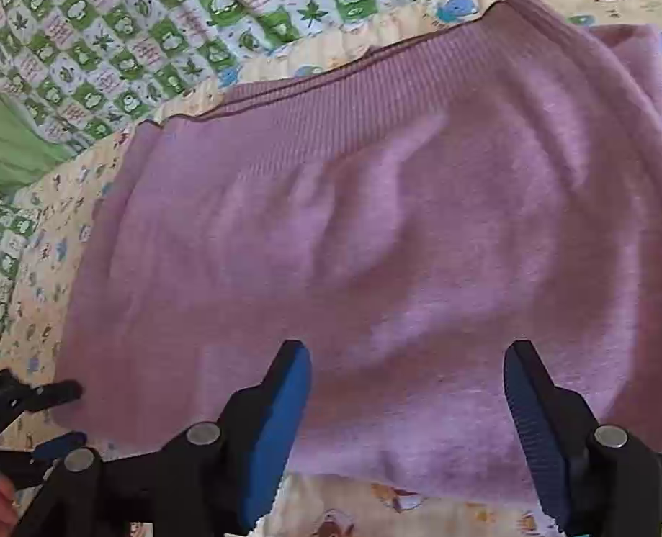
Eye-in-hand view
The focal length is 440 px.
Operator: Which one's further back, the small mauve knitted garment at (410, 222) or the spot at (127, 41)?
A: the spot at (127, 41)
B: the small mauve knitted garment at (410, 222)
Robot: A
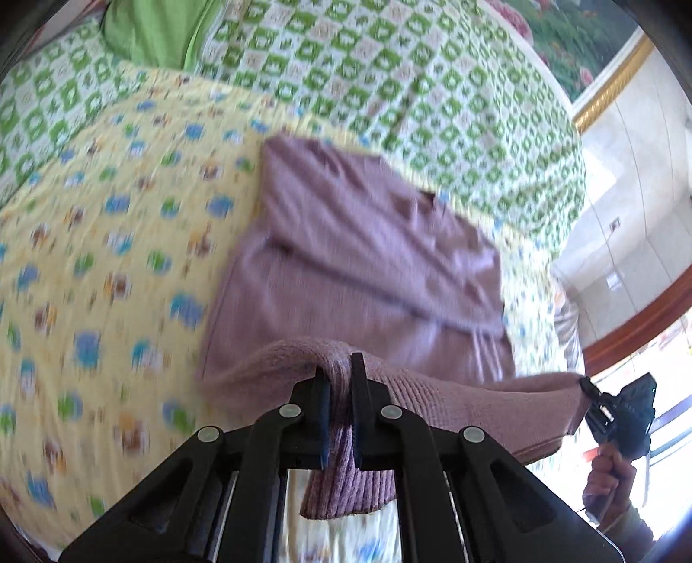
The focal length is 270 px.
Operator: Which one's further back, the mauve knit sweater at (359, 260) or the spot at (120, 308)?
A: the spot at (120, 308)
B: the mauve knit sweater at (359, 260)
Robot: B
